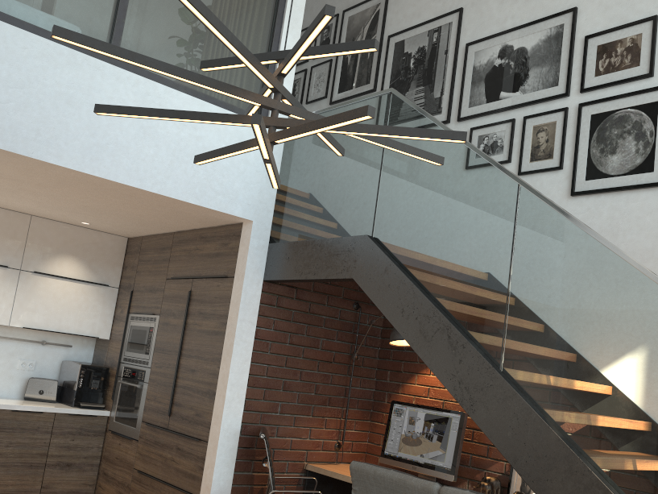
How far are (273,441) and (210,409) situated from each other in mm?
507

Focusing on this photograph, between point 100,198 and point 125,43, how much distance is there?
1092mm

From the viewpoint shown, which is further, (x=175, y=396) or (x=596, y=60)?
(x=175, y=396)

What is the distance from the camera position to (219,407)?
4.87m

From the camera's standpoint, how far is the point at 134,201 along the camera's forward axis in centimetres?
494

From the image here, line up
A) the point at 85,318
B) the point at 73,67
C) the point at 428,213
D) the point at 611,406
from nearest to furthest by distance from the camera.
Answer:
the point at 611,406, the point at 428,213, the point at 73,67, the point at 85,318

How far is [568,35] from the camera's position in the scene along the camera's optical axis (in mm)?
4948

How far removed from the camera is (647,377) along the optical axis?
9.32 ft

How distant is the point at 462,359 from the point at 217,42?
112 inches

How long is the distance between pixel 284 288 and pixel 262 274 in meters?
0.22

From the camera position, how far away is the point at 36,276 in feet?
20.1

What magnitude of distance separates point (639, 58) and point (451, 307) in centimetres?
214

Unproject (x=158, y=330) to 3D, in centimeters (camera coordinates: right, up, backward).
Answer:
(-138, -67, -581)

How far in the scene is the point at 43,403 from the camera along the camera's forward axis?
613cm

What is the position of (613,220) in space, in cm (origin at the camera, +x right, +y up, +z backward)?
(177, 17, -438)

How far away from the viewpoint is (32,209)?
5842 millimetres

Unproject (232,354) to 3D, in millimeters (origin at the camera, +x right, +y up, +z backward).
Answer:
(-659, -738, -4885)

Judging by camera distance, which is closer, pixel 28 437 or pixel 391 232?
pixel 391 232

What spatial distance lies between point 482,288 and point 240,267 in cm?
202

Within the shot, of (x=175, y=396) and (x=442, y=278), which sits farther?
(x=175, y=396)

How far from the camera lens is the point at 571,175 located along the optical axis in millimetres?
4694

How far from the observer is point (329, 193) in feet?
15.7

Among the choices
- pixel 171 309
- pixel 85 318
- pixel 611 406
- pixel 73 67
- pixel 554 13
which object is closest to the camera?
pixel 611 406
